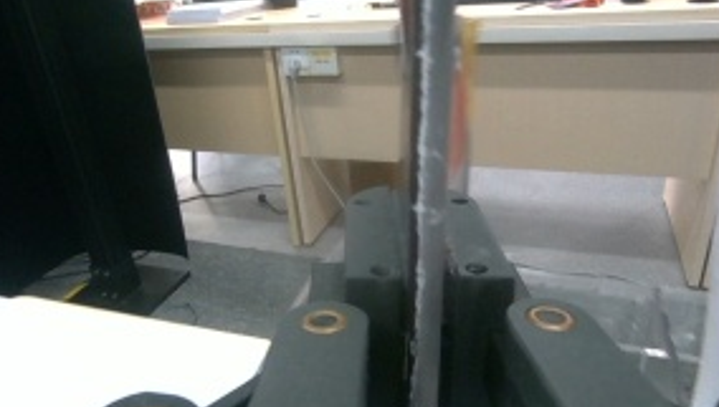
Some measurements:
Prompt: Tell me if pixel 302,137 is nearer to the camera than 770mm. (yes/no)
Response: No

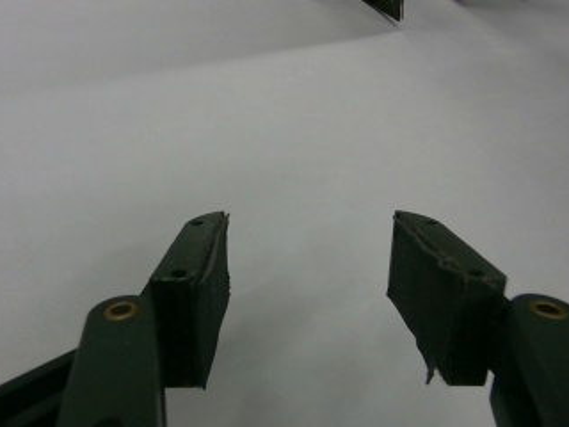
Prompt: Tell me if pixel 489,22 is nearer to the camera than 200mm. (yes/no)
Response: No

